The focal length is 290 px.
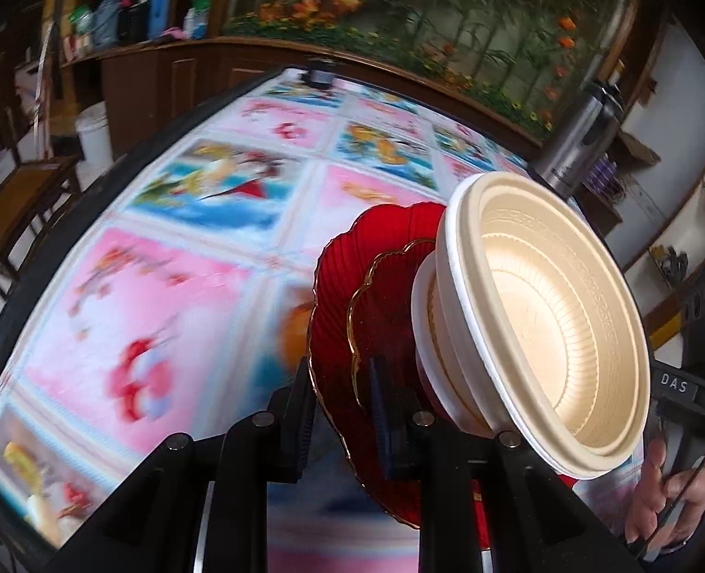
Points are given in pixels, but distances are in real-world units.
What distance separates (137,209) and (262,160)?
12.6cm

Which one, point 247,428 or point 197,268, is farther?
point 197,268

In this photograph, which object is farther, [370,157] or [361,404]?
[370,157]

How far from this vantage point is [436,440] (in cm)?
6.7

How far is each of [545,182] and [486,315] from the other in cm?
61.5

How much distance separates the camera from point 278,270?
18.0 cm

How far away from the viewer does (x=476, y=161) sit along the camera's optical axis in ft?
1.400

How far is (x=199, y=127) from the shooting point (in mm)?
262

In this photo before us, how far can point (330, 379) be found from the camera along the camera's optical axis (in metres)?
0.104

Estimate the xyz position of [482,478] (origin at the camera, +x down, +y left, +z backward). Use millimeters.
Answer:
(54, -37, -62)

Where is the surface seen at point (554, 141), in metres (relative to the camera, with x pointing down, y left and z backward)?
(-0.311, -0.437, -0.446)

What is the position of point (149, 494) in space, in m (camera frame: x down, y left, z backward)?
(0.051, 0.049, -0.043)

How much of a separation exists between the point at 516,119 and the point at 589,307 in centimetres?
143.9

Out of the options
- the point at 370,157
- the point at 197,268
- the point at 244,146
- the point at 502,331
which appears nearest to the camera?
the point at 502,331

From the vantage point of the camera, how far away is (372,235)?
0.154m

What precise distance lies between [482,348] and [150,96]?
1564 millimetres

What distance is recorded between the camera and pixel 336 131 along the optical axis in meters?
0.327

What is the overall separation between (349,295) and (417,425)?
7.1 cm

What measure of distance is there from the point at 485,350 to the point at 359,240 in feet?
0.312

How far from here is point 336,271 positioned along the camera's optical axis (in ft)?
0.444

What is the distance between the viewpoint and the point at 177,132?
0.806 ft

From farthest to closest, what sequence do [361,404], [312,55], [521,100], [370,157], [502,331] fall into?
[521,100]
[312,55]
[370,157]
[361,404]
[502,331]

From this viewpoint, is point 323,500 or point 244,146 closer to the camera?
point 323,500
